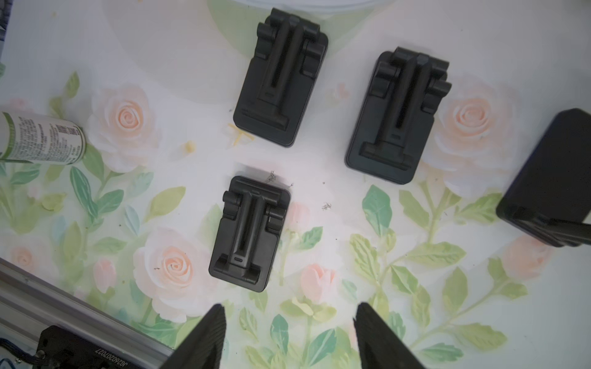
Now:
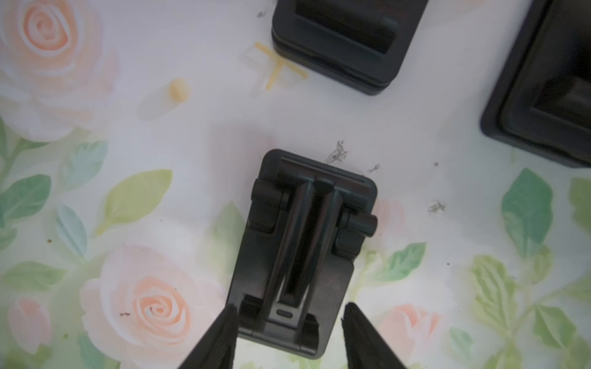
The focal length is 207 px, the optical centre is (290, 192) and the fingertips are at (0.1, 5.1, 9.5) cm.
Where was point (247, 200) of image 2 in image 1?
[222, 202]
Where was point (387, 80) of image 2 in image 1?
[288, 142]
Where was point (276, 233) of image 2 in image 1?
[234, 218]
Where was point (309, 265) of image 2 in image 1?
[249, 234]
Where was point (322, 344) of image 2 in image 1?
[261, 281]
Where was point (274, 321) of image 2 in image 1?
[233, 263]
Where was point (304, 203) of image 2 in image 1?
[245, 201]
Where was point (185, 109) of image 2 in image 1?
[193, 156]
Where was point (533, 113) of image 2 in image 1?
[359, 157]
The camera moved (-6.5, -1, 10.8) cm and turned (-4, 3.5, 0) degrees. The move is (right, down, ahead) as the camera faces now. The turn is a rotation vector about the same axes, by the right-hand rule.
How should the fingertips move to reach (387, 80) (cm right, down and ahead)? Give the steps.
In image 1: (288, 142)
Lens distortion: small
With the camera's turn undone = (288, 142) rotated by (4, -3.5, 0) degrees = (275, 126)
Shift in x = 275 − 387 = -112 px
Pixels from centre = 275 − 290 = -15 px
Depth = (focal length × move right − pixels from centre × move ahead) ÷ shift = (207 × (-6.5) − (-15) × 10.8) ÷ (-112) = (-1345.5 − (-162)) ÷ (-112) = -1183.5 ÷ (-112) = 10.6 cm
Right of the camera ≈ 5.0 cm
Down from the camera ≈ -5.4 cm
Offset = (right, down, depth) − fingertips = (5.0, -5.4, 10.6) − (0.1, 5.1, 9.5) = (4.9, -10.5, 1.1) cm
Is that point where the fingertips would close? no
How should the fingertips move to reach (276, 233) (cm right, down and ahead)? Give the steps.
In image 1: (234, 218)
Lens distortion: small
With the camera's turn undone = (234, 218) rotated by (4, -3.5, 0) degrees = (221, 204)
Shift in x = 221 − 276 = -55 px
Pixels from centre = 221 − 290 = -69 px
Depth = (focal length × move right − pixels from centre × move ahead) ÷ shift = (207 × (-6.5) − (-69) × 10.8) ÷ (-55) = (-1345.5 − (-745.2)) ÷ (-55) = -600.3 ÷ (-55) = 10.9 cm
Right of the camera ≈ -0.7 cm
Down from the camera ≈ 2.0 cm
Offset = (right, down, depth) − fingertips = (-0.7, 2.0, 10.9) − (0.1, 5.1, 9.5) = (-0.8, -3.1, 1.4) cm
Is that point where the fingertips would close? no
